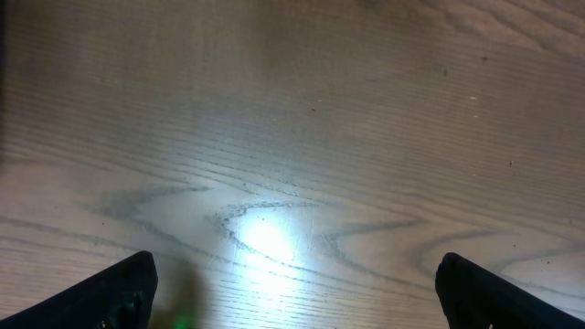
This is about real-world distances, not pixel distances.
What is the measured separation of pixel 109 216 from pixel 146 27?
0.176 meters

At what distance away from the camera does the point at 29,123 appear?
10.05 inches

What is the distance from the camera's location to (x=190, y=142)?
269mm

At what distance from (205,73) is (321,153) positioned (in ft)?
0.408

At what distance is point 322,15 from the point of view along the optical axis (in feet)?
0.816

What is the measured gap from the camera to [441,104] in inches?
10.82

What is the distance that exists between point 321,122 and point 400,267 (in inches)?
7.03

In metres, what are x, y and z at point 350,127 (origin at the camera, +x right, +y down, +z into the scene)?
(0.051, -0.035, 0.275)

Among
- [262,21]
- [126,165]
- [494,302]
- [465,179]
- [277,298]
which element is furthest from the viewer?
[277,298]

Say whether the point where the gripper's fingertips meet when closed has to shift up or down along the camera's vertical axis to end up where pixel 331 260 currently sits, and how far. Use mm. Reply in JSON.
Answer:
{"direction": "down", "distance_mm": 65}

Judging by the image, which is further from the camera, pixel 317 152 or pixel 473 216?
pixel 473 216

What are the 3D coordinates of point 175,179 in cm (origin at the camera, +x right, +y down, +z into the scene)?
(-11.1, 1.3, 27.7)

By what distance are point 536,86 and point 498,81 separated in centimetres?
3.8

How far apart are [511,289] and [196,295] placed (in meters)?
0.306

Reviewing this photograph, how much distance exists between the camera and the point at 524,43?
26.5 cm

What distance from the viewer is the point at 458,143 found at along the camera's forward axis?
0.936 feet

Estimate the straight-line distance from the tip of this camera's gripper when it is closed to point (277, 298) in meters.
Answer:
0.249

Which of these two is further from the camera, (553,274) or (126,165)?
(553,274)

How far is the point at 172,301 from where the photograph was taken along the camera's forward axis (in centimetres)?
31.1

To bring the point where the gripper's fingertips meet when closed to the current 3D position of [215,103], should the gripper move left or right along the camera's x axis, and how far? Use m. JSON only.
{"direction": "left", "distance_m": 0.069}

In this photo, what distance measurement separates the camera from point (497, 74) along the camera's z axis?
27.1 cm

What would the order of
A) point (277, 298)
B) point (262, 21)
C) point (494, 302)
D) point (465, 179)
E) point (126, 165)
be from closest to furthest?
point (494, 302), point (262, 21), point (126, 165), point (465, 179), point (277, 298)

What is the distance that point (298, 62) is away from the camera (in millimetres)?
257

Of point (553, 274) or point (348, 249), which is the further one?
point (553, 274)

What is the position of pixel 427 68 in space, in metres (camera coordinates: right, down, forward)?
(0.119, -0.087, 0.266)

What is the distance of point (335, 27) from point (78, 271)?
34.0 cm

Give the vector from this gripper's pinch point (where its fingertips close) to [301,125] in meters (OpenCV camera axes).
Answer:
(0.006, -0.070, 0.176)
